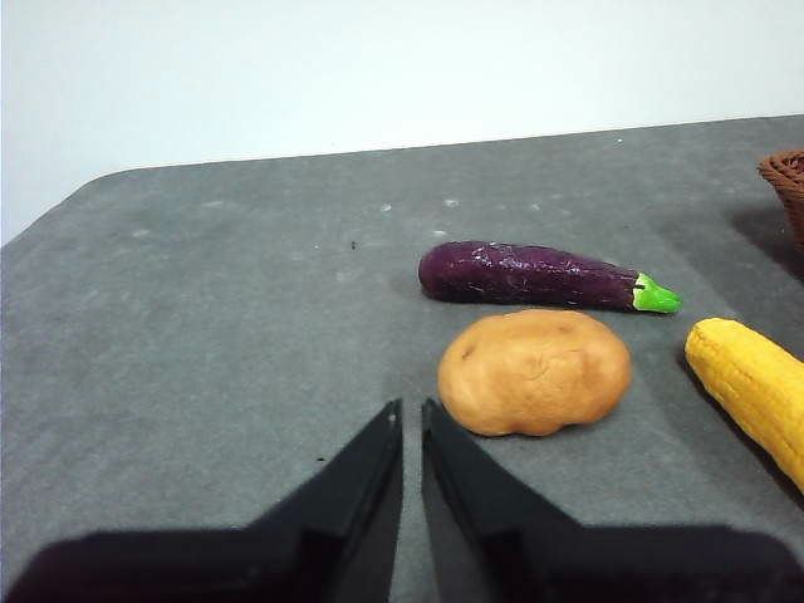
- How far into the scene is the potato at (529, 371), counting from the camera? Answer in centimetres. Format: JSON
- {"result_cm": 26.5}
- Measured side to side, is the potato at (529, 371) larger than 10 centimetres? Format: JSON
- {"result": false}
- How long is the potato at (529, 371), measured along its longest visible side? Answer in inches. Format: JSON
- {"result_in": 3.6}
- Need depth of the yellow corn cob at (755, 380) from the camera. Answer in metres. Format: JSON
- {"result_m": 0.271}
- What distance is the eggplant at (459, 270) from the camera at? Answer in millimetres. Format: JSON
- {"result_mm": 388}
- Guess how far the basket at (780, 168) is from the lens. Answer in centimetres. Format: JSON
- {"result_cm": 41.5}
